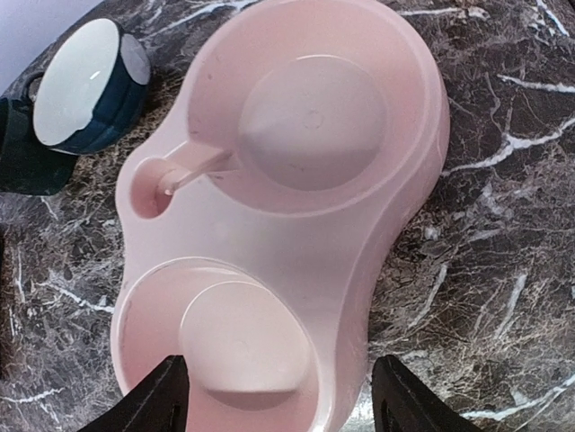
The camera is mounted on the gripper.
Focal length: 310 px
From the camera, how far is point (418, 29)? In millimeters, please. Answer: 171
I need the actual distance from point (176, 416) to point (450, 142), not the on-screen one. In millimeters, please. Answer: 191
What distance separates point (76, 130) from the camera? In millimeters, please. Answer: 173
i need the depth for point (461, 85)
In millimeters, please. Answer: 161
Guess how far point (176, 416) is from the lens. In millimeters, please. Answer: 81
